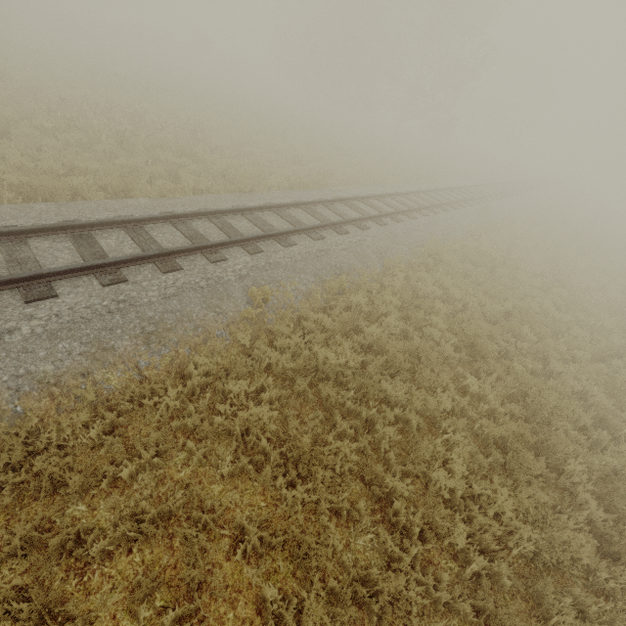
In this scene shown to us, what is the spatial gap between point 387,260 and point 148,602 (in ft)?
29.8

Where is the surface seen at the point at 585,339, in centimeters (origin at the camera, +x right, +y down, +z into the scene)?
(844, 83, 970)

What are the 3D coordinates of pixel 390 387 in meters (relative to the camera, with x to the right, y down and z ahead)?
(1.50, 1.44, 6.03)

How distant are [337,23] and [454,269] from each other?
3340 centimetres

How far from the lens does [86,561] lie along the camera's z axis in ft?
11.2

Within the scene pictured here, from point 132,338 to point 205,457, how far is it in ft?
7.48

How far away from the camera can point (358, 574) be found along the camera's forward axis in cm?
388

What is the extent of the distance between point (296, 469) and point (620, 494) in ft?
20.5

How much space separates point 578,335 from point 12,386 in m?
13.5

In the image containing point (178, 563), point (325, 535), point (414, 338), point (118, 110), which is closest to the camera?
point (178, 563)

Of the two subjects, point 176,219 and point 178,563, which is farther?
point 176,219

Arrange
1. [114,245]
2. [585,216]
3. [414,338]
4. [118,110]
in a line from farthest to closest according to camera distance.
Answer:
1. [585,216]
2. [118,110]
3. [414,338]
4. [114,245]

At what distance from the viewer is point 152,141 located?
12805 millimetres

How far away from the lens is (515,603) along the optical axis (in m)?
4.14

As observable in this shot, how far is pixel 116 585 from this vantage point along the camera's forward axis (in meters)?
3.35

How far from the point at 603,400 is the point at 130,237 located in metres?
11.6

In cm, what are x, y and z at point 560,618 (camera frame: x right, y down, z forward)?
(305, 376, 385)

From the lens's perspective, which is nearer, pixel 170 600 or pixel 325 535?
pixel 170 600

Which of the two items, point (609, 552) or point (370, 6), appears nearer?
point (609, 552)

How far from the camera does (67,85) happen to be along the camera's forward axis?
15984 millimetres

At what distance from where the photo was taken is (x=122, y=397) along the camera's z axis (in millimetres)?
4809

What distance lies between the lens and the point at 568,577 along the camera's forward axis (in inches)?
181
